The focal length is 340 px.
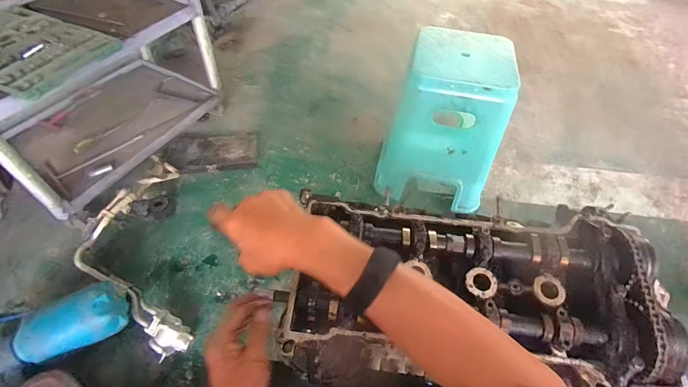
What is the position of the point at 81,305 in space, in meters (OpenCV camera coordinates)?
(-0.605, 0.259, 0.787)

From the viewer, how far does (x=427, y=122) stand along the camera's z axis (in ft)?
3.11

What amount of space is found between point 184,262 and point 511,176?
1174mm

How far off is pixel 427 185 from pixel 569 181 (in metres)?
0.52

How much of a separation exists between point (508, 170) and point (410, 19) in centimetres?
127.5

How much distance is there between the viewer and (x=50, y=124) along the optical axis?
1.19 m

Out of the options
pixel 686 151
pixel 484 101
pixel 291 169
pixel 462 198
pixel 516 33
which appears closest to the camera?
pixel 484 101

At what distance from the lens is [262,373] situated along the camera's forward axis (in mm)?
360

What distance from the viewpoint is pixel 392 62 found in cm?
176.2

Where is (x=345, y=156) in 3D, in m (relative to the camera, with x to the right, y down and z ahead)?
(0.005, -0.147, 1.341)

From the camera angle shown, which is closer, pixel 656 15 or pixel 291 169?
pixel 291 169

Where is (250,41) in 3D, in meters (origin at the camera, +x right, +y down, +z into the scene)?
(-0.490, -0.796, 1.786)

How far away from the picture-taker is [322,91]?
1.58 m

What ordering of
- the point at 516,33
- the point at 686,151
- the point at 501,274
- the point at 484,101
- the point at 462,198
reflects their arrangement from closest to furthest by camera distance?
the point at 501,274 → the point at 484,101 → the point at 462,198 → the point at 686,151 → the point at 516,33

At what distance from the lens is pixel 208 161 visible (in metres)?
1.20

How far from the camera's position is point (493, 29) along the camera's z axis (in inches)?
80.72

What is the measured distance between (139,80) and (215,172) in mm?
503

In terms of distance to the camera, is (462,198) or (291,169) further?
(291,169)

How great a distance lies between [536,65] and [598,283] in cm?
182.0

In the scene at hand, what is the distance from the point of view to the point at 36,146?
3.673 feet

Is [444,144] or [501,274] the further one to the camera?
[444,144]

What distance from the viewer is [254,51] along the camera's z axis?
1.74 m

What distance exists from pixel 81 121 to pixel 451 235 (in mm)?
1334
